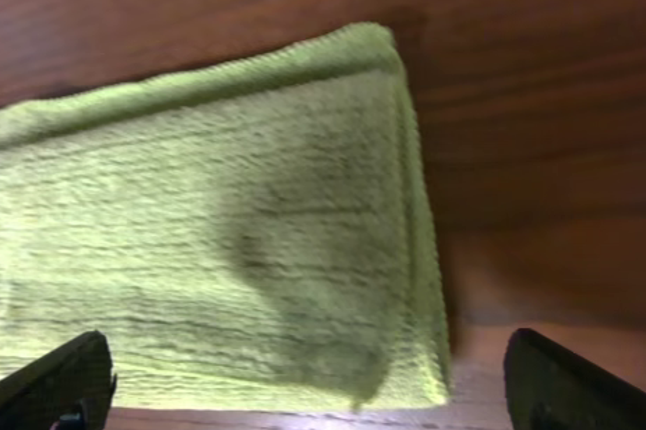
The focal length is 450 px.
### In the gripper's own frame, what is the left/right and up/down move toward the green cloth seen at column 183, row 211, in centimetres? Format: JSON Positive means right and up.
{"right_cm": -3.4, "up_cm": 1.4}

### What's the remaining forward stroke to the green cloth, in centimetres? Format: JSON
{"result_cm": 4.6}

